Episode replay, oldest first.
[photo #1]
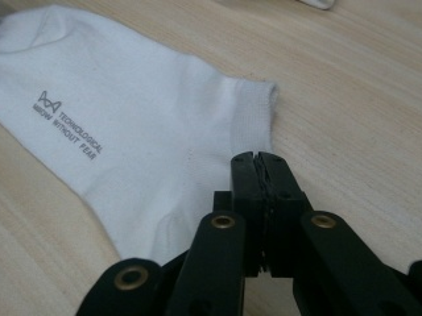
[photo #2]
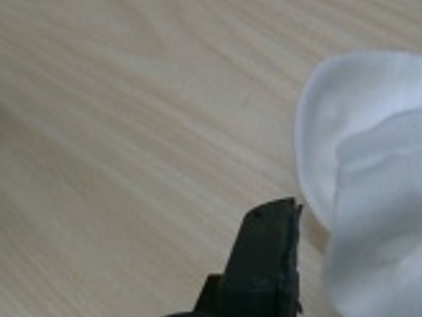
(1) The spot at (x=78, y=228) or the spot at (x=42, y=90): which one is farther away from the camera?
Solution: The spot at (x=42, y=90)
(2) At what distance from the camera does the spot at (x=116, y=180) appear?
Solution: About 7.6 in
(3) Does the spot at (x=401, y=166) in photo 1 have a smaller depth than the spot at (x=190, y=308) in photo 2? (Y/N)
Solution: Y
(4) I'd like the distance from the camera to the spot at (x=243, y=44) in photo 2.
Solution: About 8.4 in
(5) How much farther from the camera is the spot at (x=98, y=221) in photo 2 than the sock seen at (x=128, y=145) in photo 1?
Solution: 2.9 in
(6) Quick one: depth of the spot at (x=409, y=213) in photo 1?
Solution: About 4.1 in
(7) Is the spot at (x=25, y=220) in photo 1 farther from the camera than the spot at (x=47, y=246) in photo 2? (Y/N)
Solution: N
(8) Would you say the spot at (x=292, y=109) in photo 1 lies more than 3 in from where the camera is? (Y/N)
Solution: Y
